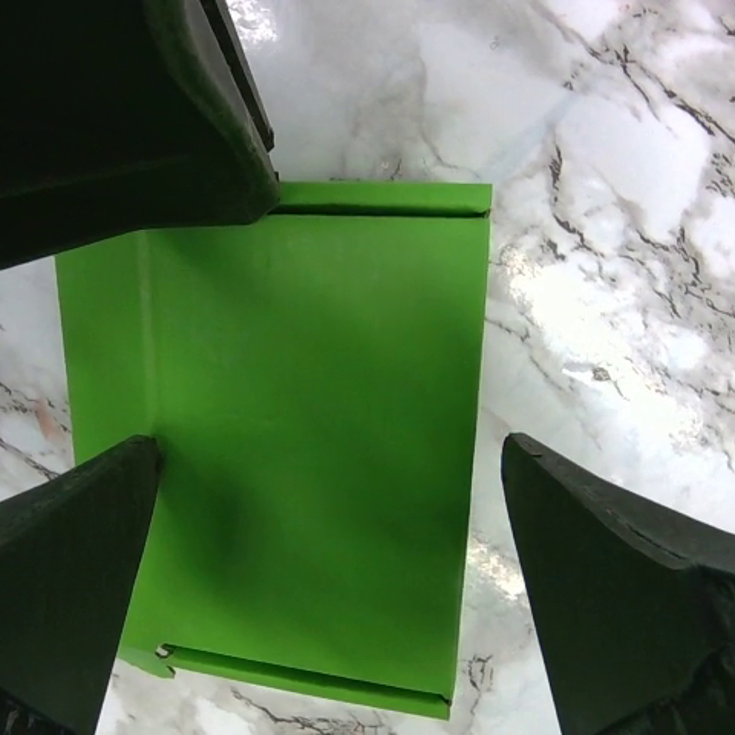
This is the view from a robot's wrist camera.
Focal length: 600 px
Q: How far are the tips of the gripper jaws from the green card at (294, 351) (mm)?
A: 27mm.
